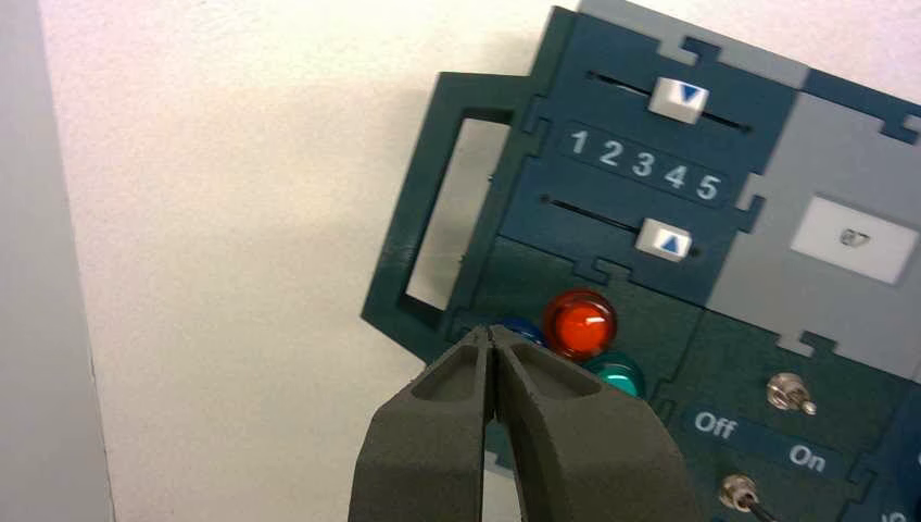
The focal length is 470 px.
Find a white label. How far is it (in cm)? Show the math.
Position in the image: (848, 238)
Edges: (802, 222), (908, 259)
Size in the image = √((908 − 802)² + (259 − 222)²) = 112 px
Physical size ≈ 4.8 cm
Depth = focal length × physical size / size in the image = 470 × 4.8 / 112 = 20.1 cm
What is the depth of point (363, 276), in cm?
31.1
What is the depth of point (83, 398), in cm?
32.4
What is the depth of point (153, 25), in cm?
29.1
